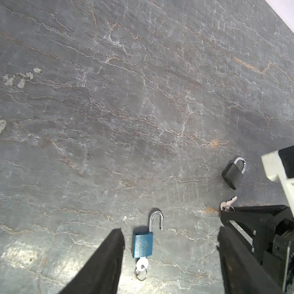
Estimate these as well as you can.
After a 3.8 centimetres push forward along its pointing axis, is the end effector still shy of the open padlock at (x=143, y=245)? Yes.
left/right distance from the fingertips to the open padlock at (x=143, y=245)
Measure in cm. 2.9 centimetres to the left.
